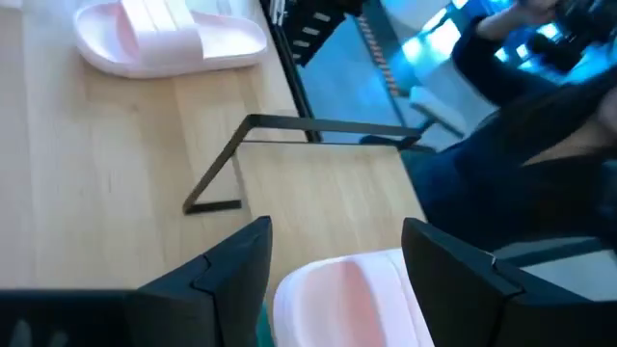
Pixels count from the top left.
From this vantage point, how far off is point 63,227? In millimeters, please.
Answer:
274 millimeters.
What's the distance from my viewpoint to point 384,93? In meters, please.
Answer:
2.234 meters.
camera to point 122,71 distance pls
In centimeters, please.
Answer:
35.0 centimeters.
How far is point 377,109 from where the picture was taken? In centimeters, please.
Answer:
209.5 centimeters.
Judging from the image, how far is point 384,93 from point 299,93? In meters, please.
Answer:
1.861 meters.
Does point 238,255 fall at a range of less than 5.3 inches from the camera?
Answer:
Yes.
